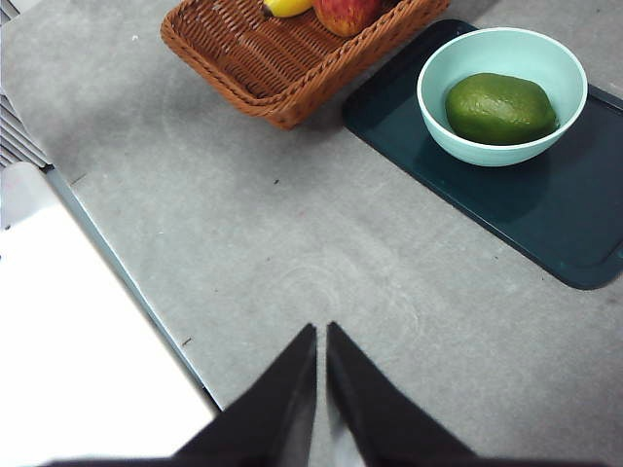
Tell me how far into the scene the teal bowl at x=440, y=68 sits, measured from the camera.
Approximately 14.4 in.
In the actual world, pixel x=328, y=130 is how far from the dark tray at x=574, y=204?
That's roughly 8.6 in.
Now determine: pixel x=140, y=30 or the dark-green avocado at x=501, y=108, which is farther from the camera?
Pixel x=140, y=30, I'd say.
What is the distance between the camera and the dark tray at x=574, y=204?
About 13.2 in from the camera.
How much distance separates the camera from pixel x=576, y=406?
Close to 11.0 in.
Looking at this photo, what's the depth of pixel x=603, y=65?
Approximately 15.4 in.
